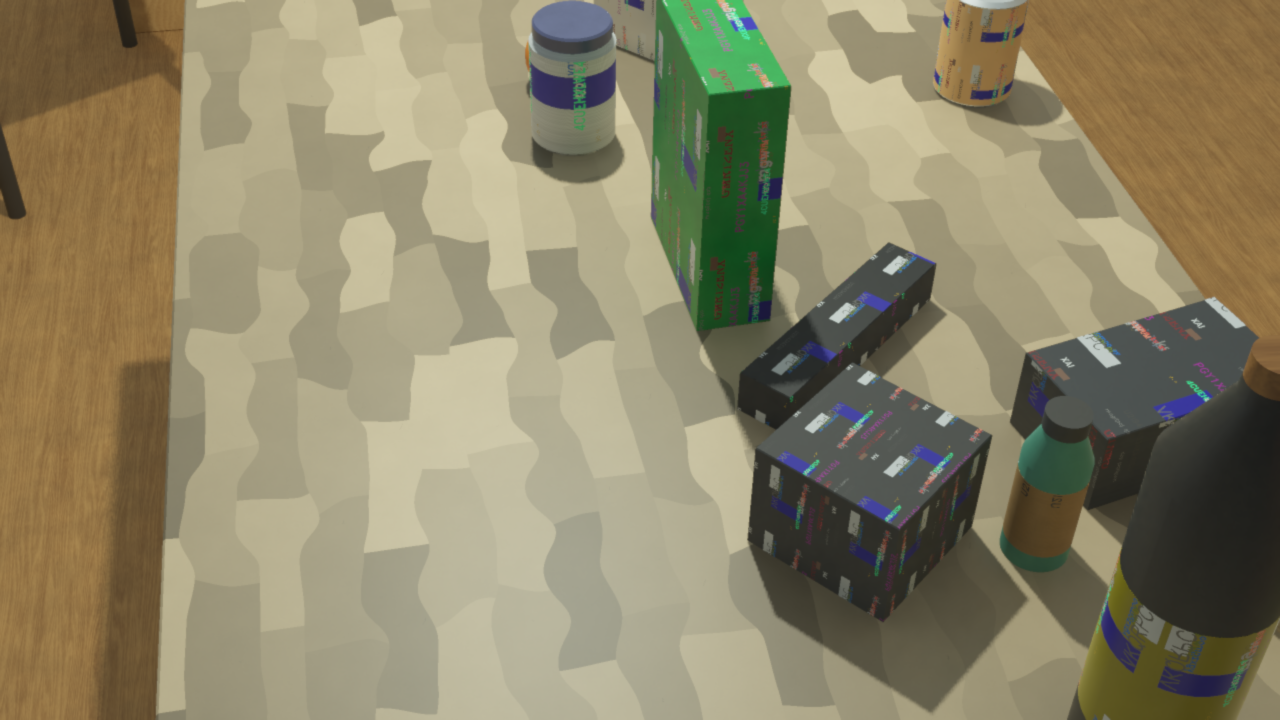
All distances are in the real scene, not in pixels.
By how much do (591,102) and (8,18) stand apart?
6.648ft

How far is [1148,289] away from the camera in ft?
4.26

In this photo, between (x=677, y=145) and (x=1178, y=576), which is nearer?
(x=1178, y=576)

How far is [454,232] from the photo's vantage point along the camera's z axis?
4.398 feet

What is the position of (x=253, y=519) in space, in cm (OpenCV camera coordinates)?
(-26.4, 10.9, 109.0)

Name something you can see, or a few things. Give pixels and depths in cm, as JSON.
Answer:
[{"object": "jar", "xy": [572, 78], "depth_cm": 137.0}, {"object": "bottle", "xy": [1049, 487], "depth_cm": 101.4}]

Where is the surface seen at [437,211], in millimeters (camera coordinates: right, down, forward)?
(-173, -127, 1363)

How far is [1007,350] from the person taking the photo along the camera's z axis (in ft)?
4.06

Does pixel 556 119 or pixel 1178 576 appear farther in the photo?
pixel 556 119

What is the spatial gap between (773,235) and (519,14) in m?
0.54

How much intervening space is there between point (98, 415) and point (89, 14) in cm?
114.7

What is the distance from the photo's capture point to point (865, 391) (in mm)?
1067

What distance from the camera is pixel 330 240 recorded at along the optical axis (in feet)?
4.36

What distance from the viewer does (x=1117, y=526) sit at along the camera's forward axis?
1098mm

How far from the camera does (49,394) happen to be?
222.2 centimetres

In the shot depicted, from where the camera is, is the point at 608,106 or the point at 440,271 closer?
the point at 440,271

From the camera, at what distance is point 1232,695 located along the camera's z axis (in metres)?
0.87

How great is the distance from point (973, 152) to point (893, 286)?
27.0 centimetres
